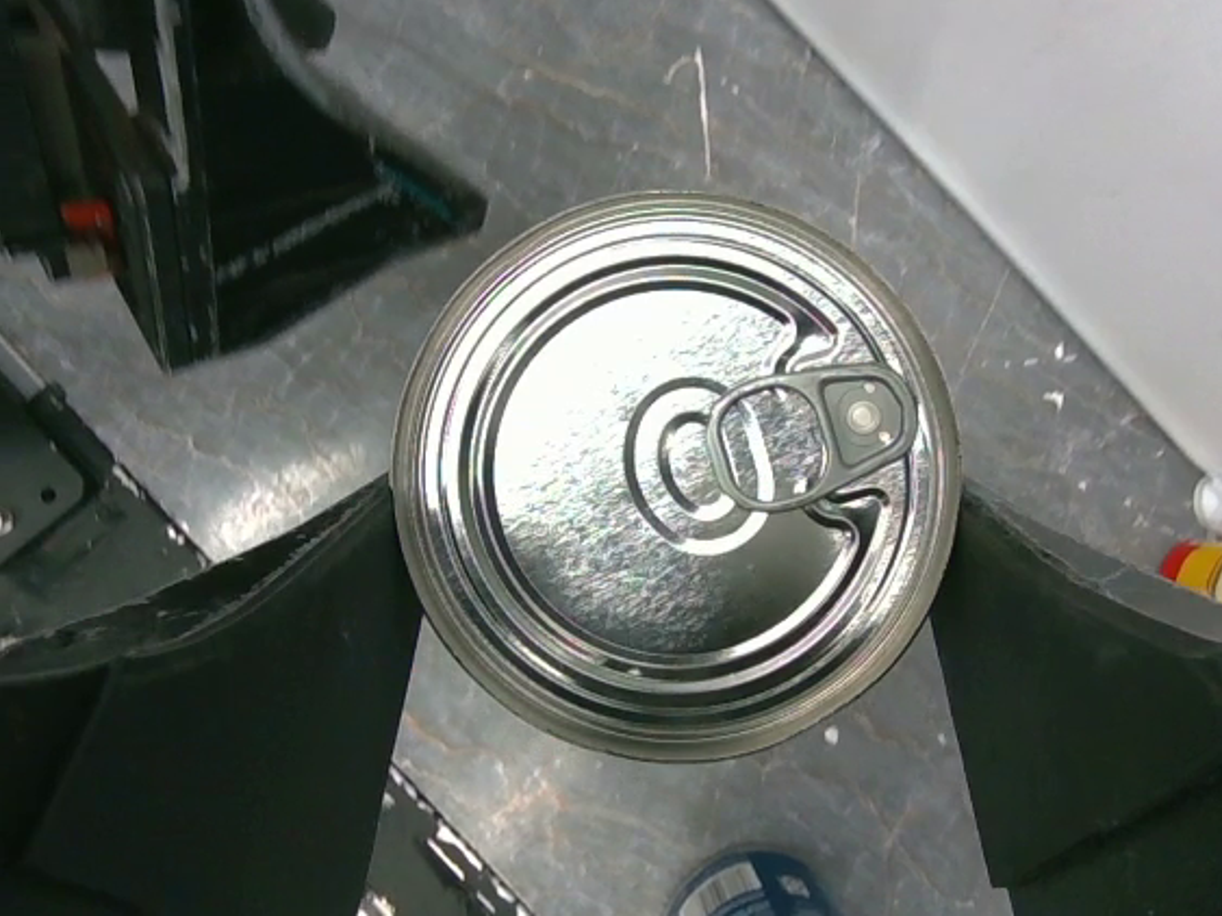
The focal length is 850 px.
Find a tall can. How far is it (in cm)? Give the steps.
Position in the image: (678, 465)
Opposite edges: (393, 476), (958, 476)
Size in pixels = 958 − 393 = 565 px
True size ≈ 8.4 cm
Depth = focal length × true size ÷ size in pixels = 850 × 8.4 ÷ 565 = 12.6 cm
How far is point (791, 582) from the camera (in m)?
0.12
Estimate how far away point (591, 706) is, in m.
0.12
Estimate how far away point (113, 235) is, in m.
0.16
